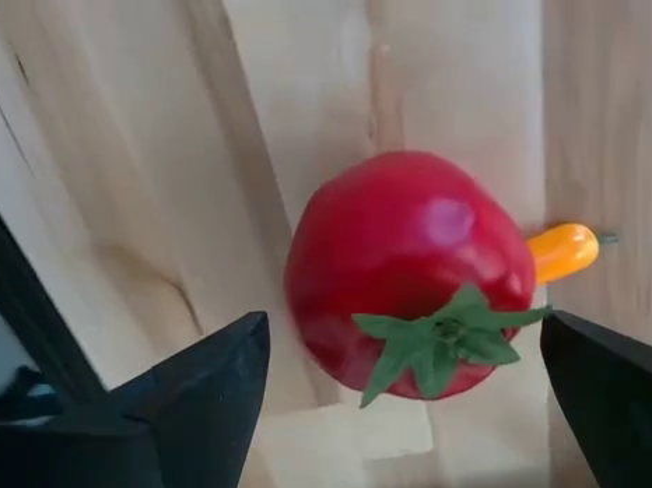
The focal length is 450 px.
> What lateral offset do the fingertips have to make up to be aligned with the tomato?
From here, 2 mm left.
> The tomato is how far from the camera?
Roughly 101 mm from the viewpoint.
